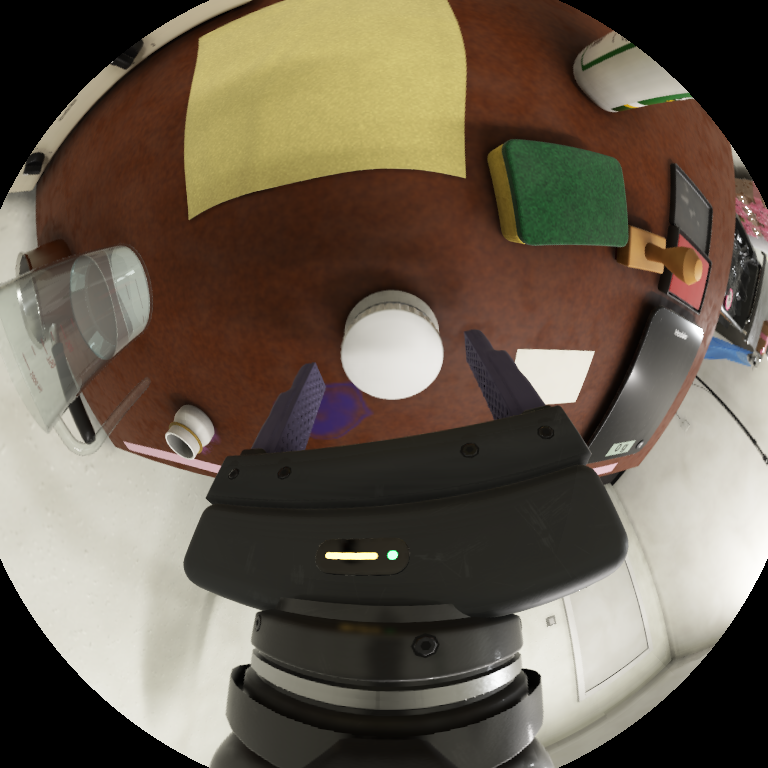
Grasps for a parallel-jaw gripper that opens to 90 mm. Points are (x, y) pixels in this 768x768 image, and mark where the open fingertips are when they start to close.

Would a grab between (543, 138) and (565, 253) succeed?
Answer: Yes

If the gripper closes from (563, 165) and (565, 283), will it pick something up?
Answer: No

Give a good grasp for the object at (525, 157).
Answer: [[545, 138], [563, 255]]

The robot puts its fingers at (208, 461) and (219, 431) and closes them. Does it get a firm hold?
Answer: No

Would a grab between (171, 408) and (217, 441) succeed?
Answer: Yes

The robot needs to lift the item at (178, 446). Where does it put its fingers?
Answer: [[170, 405], [216, 445]]

